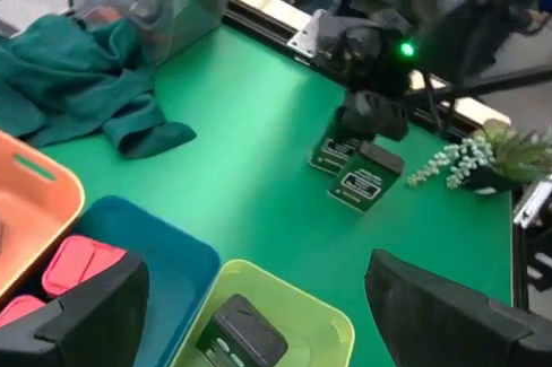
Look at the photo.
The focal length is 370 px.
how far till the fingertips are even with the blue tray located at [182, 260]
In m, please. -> 0.226 m.
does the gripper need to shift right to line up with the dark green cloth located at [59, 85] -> No.
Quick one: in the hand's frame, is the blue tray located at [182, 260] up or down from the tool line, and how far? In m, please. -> 0.117 m down.
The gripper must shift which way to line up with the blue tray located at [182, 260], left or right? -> Left.
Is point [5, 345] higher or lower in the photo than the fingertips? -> Lower.
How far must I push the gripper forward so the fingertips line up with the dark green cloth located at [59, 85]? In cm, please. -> 35.5 cm.
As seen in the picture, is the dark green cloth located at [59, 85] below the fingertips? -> No.
